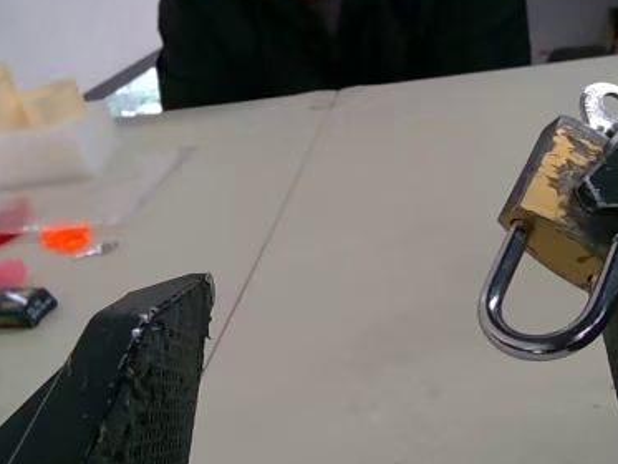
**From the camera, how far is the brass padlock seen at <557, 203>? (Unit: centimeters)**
10.0cm

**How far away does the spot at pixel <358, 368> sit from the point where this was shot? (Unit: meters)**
0.317m

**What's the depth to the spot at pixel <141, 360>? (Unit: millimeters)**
73mm

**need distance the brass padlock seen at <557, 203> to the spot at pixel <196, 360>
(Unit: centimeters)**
5.9cm

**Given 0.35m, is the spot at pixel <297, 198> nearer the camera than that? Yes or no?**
no

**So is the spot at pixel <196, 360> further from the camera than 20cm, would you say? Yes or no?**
no

